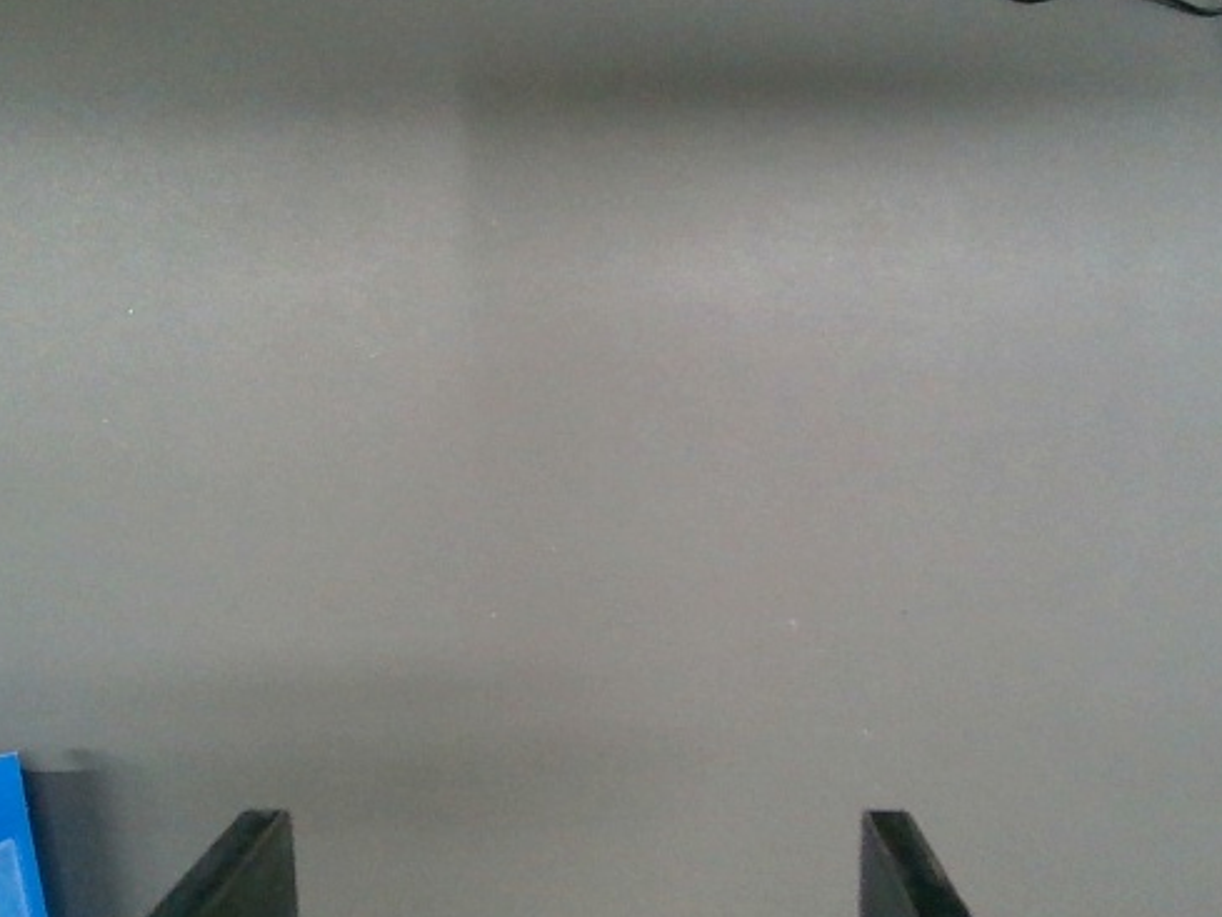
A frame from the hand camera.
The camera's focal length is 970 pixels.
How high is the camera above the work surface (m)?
0.61 m.
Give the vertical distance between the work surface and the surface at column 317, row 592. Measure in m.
0.00 m.
